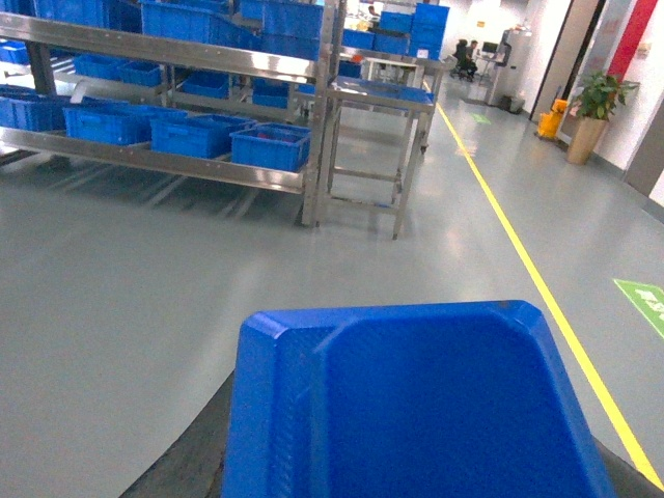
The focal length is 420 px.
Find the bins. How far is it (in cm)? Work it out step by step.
Pixel: (271, 145)
Edges: (232, 142), (308, 150)
Apparent span = sqrt((308 - 232)**2 + (150 - 142)**2) = 76 px
Actual span ~ 41.4 cm
Distance from the camera = focal length * actual span / apparent span = 420 * 41.4 / 76 = 228.8 cm
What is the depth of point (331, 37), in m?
1.936
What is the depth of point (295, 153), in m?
2.136
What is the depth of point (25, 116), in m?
2.121
